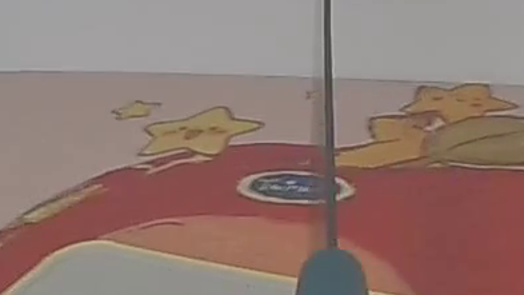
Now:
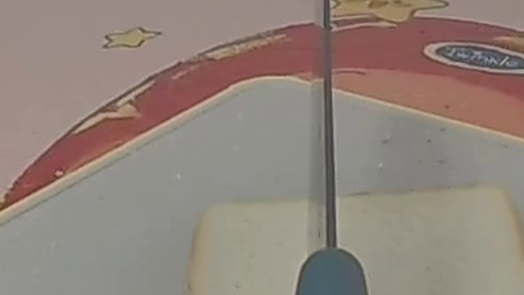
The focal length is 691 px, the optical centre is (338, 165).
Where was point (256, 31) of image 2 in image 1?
[73, 183]
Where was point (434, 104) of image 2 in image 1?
[246, 253]
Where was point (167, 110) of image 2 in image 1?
out of view
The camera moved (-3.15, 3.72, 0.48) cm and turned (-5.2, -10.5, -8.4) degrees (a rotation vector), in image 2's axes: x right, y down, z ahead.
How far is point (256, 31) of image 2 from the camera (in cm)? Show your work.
Match in image 1: (73, 183)
Lens distortion: too large to triangulate
Depth by eye ~ 42.2 cm
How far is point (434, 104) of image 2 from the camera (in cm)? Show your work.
Match in image 1: (246, 253)
Lens distortion: small
Without the rotation = (246, 253) rotated by (5.2, 10.5, 8.4) degrees = (366, 184)
Shift in y = 184 - 104 = 80 px
Pixels from centre = 184 - 165 = 19 px
Depth = (focal length * move down - pixels from centre * move ahead) / shift = (691 * 3.72 - 19 * 0.48) / 80 = (2570.52 - 9.12) / 80 = 2561.4 / 80 = 32.0 cm
